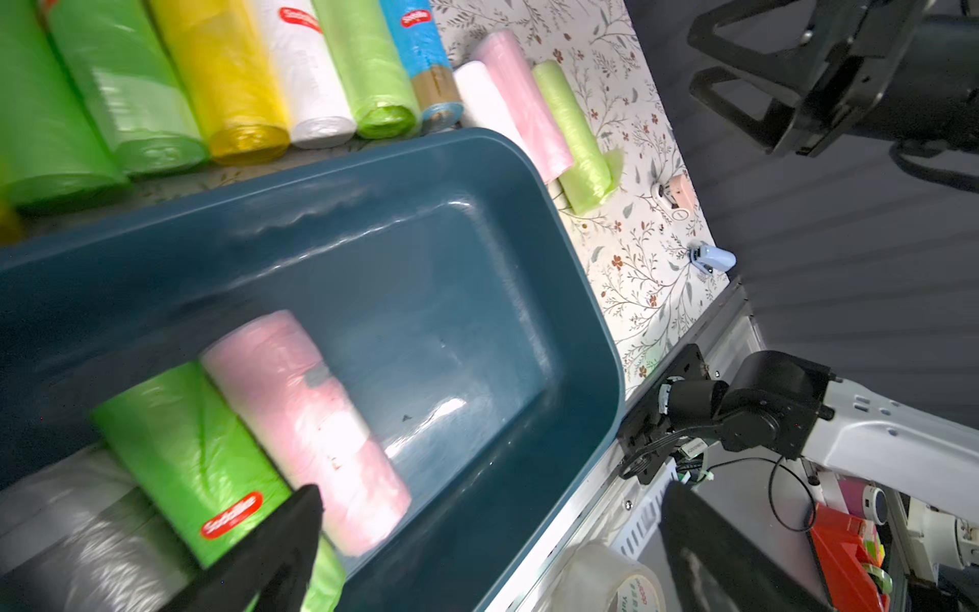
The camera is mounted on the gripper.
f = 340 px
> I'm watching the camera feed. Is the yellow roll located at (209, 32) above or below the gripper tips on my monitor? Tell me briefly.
In the 2D image, the yellow roll located at (209, 32) is above the gripper tips.
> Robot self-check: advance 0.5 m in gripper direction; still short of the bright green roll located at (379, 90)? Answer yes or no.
No
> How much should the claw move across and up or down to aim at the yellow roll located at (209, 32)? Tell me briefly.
Just 0.159 m to the left and 0.129 m up.
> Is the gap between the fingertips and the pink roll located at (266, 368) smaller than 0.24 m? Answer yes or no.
Yes
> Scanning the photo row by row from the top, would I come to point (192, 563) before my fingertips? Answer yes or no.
No.
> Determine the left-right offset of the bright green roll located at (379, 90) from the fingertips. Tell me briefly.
0.076 m to the left, roughly.
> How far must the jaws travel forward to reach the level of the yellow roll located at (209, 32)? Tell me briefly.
Approximately 0.177 m.
